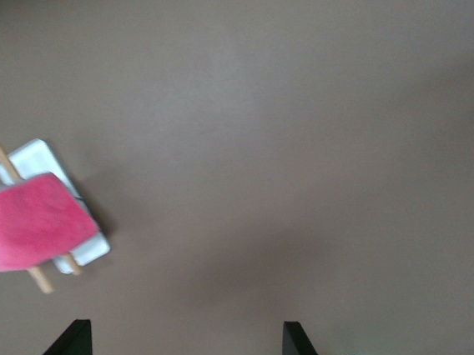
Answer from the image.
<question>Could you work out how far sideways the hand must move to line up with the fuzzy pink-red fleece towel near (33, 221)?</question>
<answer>Left 25.9 centimetres</answer>
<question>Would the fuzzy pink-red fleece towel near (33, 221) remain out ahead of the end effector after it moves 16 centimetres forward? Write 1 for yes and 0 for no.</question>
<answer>1</answer>
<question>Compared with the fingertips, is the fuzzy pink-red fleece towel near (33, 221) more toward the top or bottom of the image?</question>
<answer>Top</answer>
